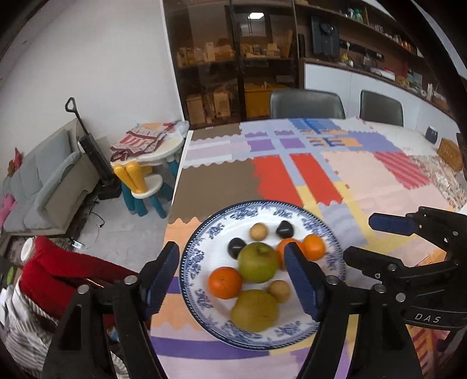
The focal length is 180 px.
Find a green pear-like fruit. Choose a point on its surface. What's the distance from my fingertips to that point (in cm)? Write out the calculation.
Where the fingertips would meet: at (231, 245), depth ≈ 13.1 cm
Green pear-like fruit: at (258, 262), depth ≈ 18.5 cm
Forward = object depth − fingertip depth = 18.5 − 13.1 = 5.4 cm
Right of the fingertips ≈ 3.0 cm
Down from the fingertips ≈ 3.5 cm
Straight-line distance = √(forward² + right² + down²) = √(5.4² + 3.0² + 3.5²) = 7.1 cm
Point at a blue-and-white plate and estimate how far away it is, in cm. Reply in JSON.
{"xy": [205, 253], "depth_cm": 24.1}
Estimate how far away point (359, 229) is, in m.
0.240
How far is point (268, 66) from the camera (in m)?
1.071
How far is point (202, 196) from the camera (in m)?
0.339
